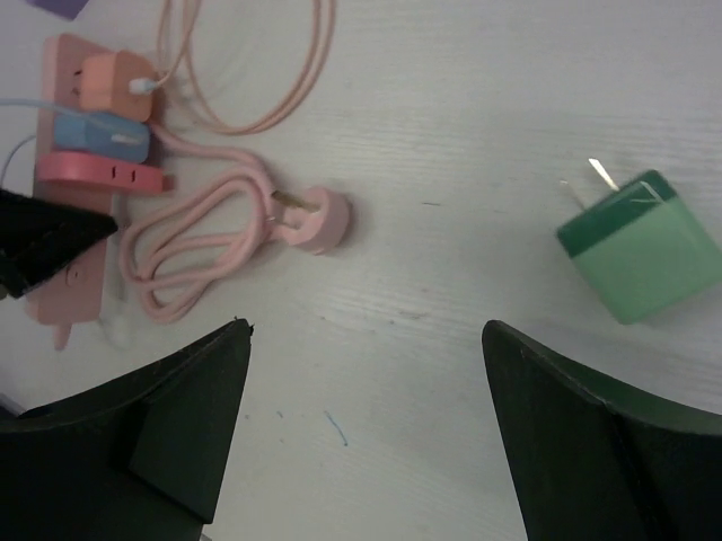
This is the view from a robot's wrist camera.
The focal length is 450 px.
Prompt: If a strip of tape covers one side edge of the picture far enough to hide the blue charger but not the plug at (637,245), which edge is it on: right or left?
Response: Left

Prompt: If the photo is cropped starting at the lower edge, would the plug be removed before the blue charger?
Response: Yes

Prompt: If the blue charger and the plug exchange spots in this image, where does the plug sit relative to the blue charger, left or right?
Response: Left

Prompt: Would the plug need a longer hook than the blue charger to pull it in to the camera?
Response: No

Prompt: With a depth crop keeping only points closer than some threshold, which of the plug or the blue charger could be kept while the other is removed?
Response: The plug

